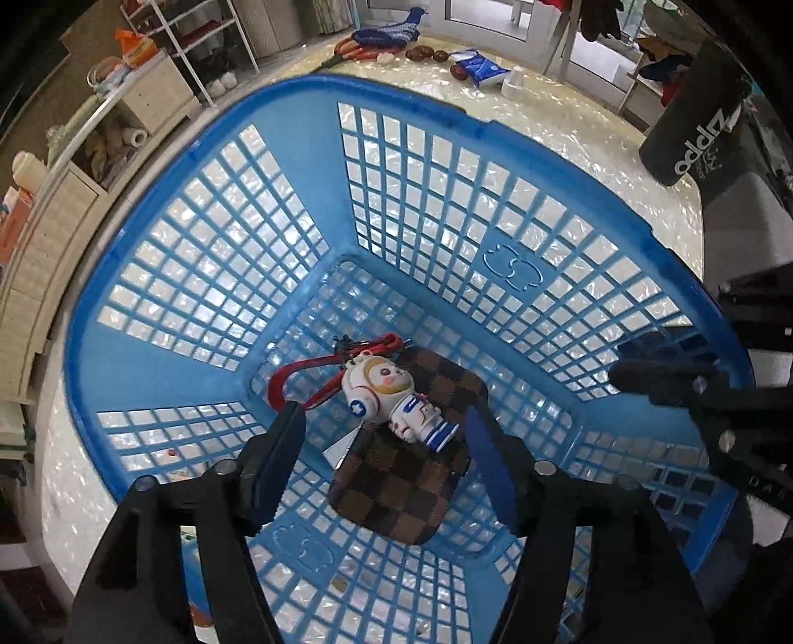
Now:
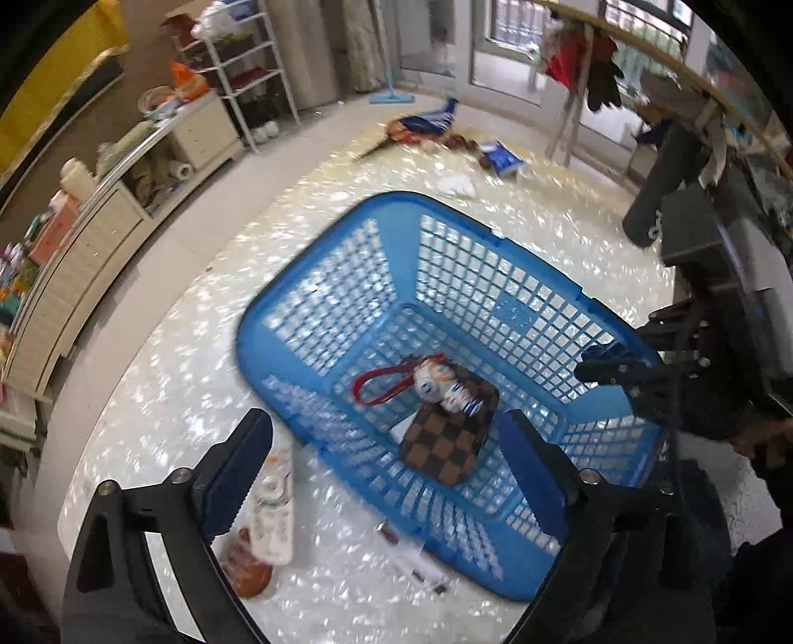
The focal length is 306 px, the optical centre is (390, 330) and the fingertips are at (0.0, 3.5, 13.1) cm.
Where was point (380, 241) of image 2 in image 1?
[276, 162]
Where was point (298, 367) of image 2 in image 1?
[183, 368]
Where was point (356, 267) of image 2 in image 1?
[242, 207]
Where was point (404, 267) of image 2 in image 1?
[328, 200]
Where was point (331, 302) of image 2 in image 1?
[214, 266]
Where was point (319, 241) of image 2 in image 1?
[166, 171]
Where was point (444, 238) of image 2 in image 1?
[381, 139]
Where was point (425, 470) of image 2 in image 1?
[369, 526]
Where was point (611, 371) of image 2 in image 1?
[677, 387]
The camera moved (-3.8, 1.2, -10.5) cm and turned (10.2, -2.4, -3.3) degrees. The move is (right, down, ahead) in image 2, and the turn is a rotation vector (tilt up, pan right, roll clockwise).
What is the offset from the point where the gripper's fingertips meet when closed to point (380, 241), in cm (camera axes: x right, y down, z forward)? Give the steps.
In image 1: (276, 162)
Lens distortion: too large to triangulate
Estimated depth ≈ 24.6 cm
Right of the camera ≈ -0.8 cm
Down from the camera ≈ -7.4 cm
Offset = (right, down, depth) - fingertips = (-0.8, -7.4, 24.6) - (0.0, 3.5, 13.1) = (-0.8, -10.9, 11.5) cm
Between the fingers? no
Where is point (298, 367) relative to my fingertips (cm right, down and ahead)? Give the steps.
In image 1: (183, 368)
Lens distortion: too large to triangulate
Estimated depth ≈ 24.4 cm
Right of the camera ≈ -7.6 cm
Down from the camera ≈ 3.1 cm
Offset = (right, down, depth) - fingertips = (-7.6, 3.1, 24.4) - (0.0, 3.5, 13.1) = (-7.6, -0.4, 11.3) cm
Between the fingers? no
